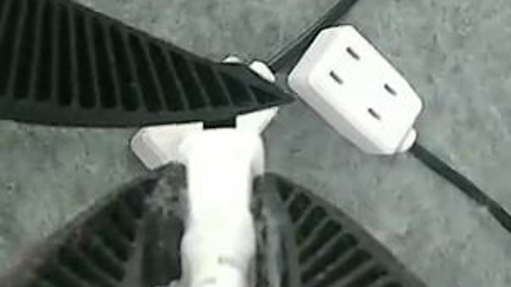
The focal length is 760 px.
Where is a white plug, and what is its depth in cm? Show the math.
Pixel: (342, 78)
Endpoints: (311, 46), (410, 145)
Span in the image = sqrt((410 - 311)**2 + (145 - 46)**2) = 140 px
Real span ~ 5.7 cm
Distance from the camera = focal length * real span / span in the image = 760 * 5.7 / 140 = 30.9 cm
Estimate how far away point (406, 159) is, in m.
0.312
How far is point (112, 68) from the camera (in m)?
0.123
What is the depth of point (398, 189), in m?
0.308
